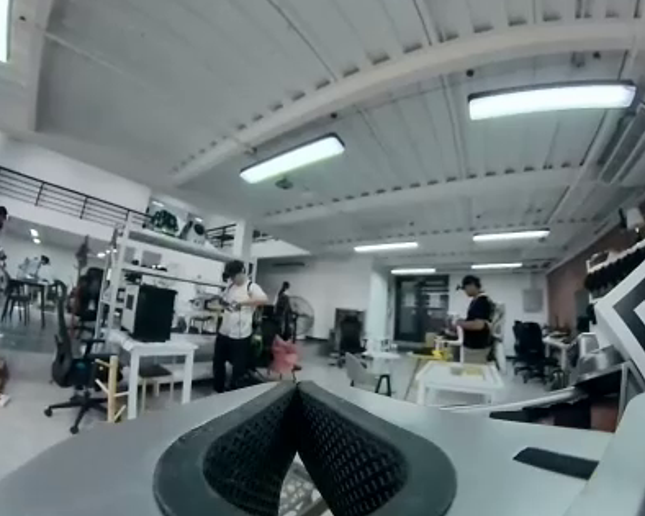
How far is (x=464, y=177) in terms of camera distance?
2.951 metres

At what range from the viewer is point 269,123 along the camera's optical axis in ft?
6.679

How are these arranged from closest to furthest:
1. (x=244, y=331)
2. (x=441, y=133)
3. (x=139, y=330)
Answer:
(x=139, y=330), (x=441, y=133), (x=244, y=331)

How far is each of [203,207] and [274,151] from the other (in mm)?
1768

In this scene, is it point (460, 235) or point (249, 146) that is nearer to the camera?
point (249, 146)

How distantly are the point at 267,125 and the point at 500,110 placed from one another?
6.048ft

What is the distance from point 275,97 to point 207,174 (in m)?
1.737

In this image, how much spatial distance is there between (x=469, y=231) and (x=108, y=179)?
10524 millimetres

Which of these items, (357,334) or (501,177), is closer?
(501,177)

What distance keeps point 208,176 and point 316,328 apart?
4665 millimetres

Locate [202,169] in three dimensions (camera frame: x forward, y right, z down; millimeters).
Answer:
(2687, -1440, -1091)

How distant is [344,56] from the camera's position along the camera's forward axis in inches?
58.96

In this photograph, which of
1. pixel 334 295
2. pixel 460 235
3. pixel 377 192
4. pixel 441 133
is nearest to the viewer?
pixel 441 133

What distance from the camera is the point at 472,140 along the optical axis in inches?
88.93

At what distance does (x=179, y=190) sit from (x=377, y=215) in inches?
129.32

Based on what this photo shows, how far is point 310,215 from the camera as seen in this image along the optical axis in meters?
4.160

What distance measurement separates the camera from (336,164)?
2905 mm

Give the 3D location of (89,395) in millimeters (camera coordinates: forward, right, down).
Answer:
(1394, -1950, 1202)

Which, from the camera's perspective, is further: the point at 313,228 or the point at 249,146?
the point at 313,228

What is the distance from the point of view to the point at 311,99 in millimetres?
1805

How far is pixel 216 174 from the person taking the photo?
3107 mm

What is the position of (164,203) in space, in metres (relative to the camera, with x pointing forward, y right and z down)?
(7.889, -5.775, -2.037)

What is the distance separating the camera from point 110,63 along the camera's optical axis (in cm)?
124.0
